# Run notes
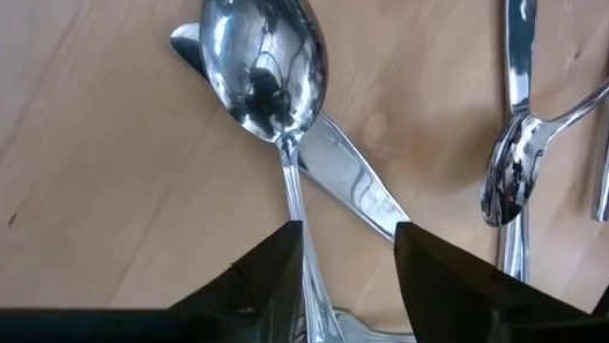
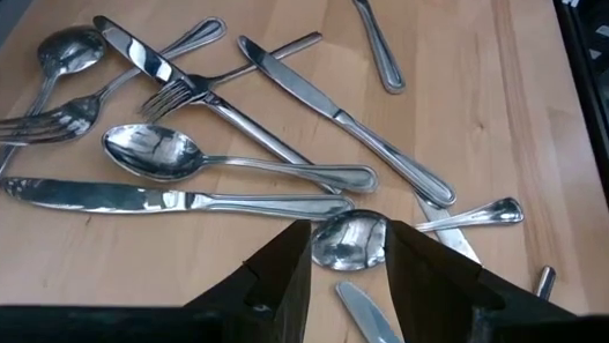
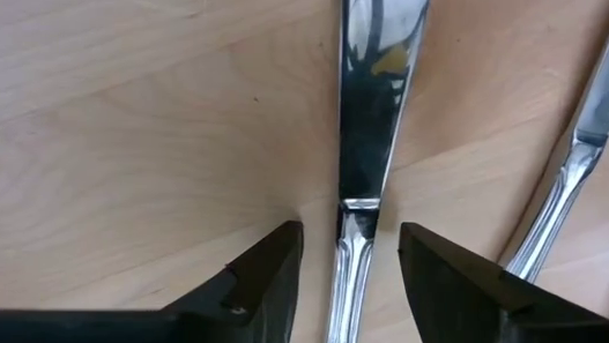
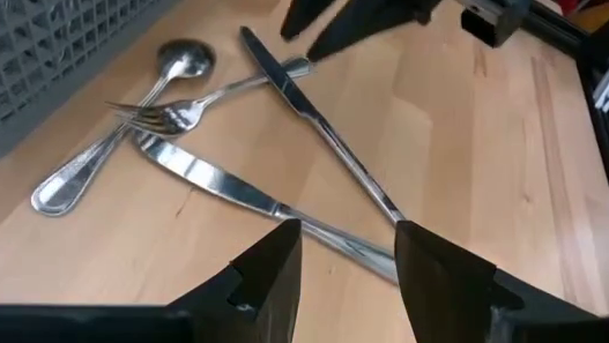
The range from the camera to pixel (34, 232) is 7.6 in.
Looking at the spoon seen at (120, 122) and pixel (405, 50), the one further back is pixel (405, 50).
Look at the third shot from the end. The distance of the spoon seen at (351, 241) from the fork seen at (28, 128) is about 8.5 in.
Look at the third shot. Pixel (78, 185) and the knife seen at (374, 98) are 2.8 in apart.
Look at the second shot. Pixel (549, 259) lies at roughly 11.2 in from the camera.
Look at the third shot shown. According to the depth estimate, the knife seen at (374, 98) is 3.4 in from the camera.
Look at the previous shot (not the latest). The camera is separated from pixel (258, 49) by 3.1 in.
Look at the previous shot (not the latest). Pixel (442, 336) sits 3.0 in from the camera.
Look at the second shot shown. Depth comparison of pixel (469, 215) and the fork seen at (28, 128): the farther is pixel (469, 215).
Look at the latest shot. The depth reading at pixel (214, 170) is 9.8 in.
